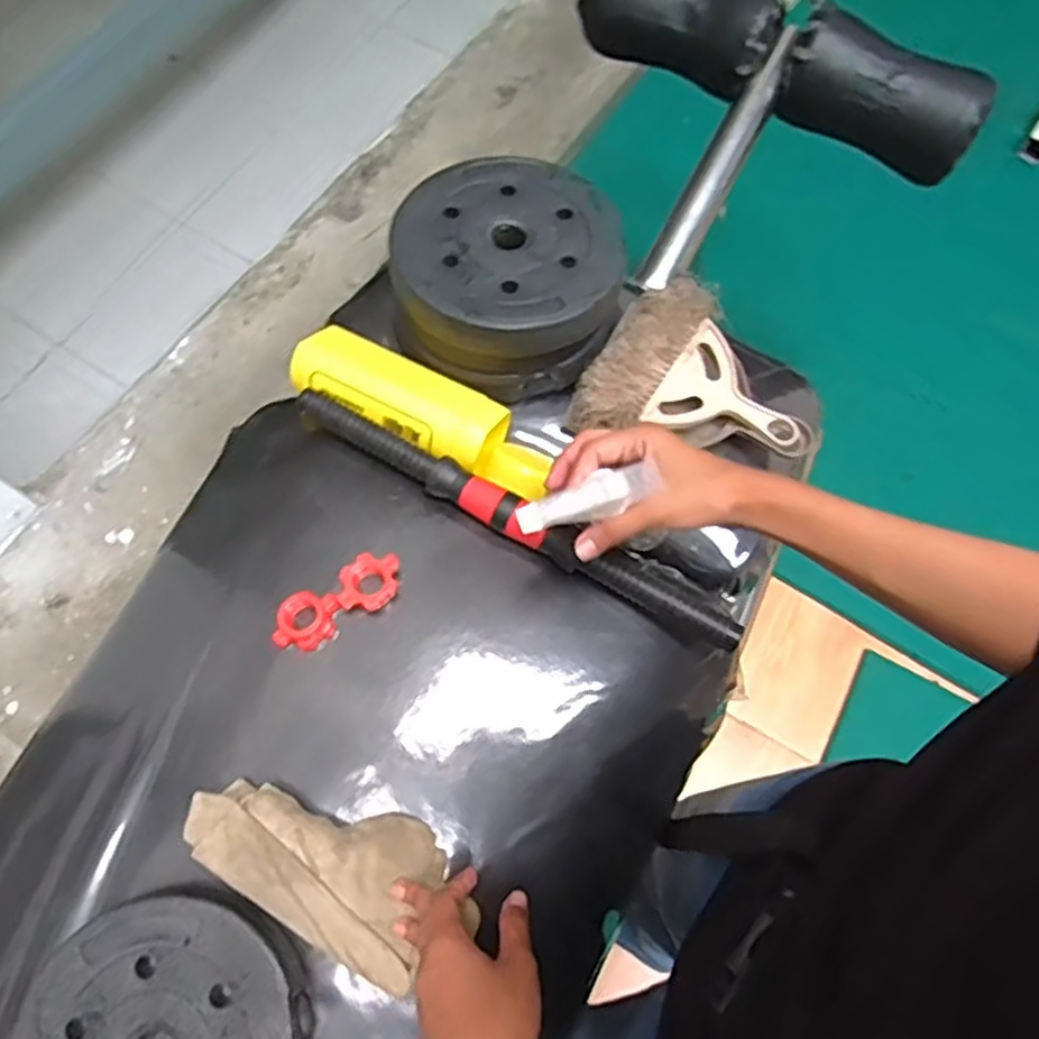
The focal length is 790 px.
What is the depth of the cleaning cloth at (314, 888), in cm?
51.1
